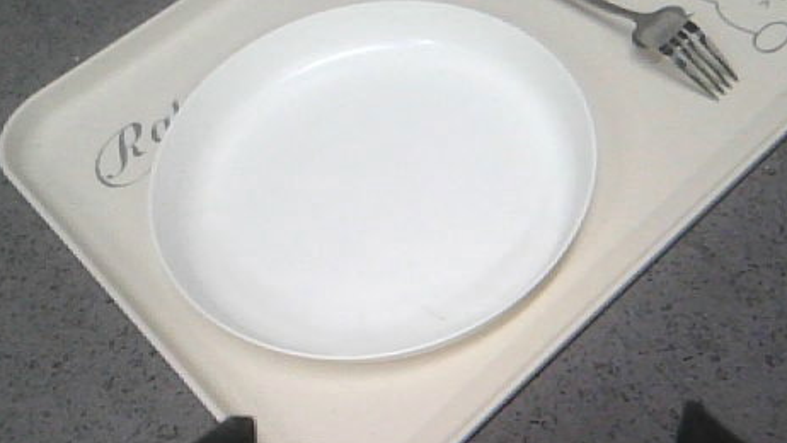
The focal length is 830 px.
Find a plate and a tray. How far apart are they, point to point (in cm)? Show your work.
Plate: at (375, 179), depth ≈ 36.3 cm
Tray: at (356, 435), depth ≈ 30.4 cm
Offset across the image ≈ 10.1 cm
Depth offset = 36.3 - 30.4 = 5.9 cm
Distance = √(offset across the image² + depth offset²) = √(10.1² + 5.9²) = 11.7 cm
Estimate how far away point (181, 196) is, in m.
0.360
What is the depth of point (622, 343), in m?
0.314
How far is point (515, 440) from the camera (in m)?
0.298
